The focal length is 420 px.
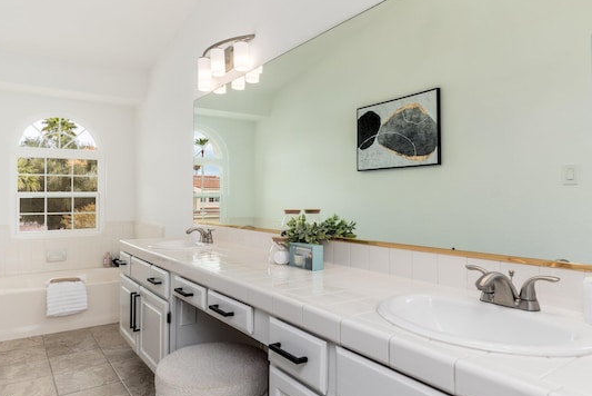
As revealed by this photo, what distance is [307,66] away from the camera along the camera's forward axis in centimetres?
219

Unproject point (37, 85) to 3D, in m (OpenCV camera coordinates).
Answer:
(-2.54, -1.11, 4.03)

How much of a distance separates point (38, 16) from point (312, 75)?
2.66m

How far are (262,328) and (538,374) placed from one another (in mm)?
899

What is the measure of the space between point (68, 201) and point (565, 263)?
4.80 meters

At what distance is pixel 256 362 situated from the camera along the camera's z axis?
182cm

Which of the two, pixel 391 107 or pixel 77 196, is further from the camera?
pixel 77 196

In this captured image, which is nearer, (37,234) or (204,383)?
(204,383)

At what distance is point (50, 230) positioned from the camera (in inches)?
179

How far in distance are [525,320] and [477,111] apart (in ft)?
2.24

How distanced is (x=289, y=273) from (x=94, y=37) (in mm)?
3231

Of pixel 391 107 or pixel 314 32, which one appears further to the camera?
pixel 314 32

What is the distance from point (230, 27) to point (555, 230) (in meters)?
2.45

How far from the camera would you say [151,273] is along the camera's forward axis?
243 centimetres

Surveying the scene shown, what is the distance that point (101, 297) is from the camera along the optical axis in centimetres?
389

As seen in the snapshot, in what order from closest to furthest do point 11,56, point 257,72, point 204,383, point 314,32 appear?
point 204,383 → point 314,32 → point 257,72 → point 11,56

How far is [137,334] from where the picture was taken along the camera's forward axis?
106 inches

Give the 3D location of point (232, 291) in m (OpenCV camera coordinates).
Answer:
(-0.24, 0.36, 1.60)

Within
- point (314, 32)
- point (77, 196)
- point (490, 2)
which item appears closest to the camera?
point (490, 2)

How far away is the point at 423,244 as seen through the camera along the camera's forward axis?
1.58 metres

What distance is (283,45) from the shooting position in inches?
93.3

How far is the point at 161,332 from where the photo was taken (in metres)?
2.27

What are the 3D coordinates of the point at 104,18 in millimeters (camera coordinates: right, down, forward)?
(-1627, -1528, 3485)
